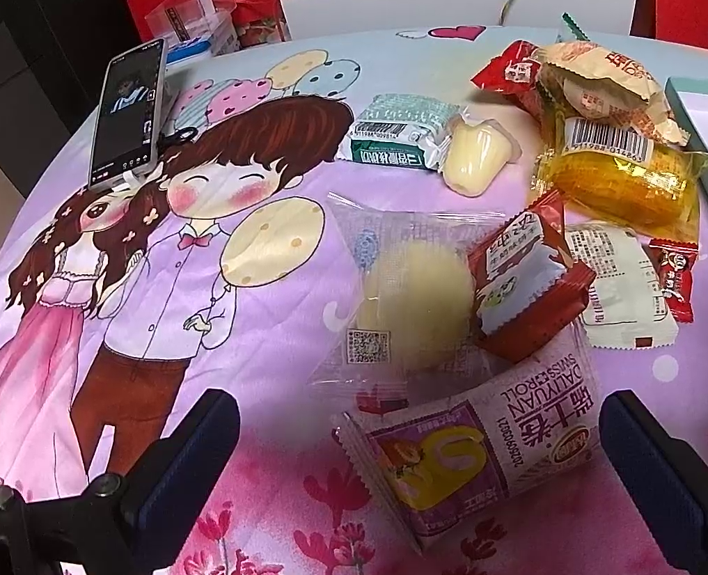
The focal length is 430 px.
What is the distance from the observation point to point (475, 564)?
14.2cm

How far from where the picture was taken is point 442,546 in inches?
5.92

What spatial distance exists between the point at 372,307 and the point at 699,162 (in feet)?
0.644

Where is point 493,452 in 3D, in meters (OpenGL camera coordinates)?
(0.047, -0.058, -0.136)

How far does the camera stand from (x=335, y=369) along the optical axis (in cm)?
20.5

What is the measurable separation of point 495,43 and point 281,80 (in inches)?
7.95

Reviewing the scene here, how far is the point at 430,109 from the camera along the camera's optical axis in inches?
10.02

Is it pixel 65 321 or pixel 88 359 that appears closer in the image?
pixel 88 359

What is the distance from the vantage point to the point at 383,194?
10.08 inches

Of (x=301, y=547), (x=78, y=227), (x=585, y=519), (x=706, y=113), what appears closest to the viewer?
(x=585, y=519)

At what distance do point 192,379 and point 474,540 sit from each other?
0.161m

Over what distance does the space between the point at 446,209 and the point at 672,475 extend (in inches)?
7.85

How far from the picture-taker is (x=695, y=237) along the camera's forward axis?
17.4cm

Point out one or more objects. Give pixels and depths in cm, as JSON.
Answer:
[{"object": "Swiss roll packet", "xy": [474, 447], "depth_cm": 13.8}]

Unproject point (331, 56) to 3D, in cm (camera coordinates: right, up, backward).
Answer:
(-2.8, 22.0, -36.7)

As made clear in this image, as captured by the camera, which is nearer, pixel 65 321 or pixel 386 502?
pixel 386 502

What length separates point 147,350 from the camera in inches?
9.28

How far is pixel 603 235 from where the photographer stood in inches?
7.54
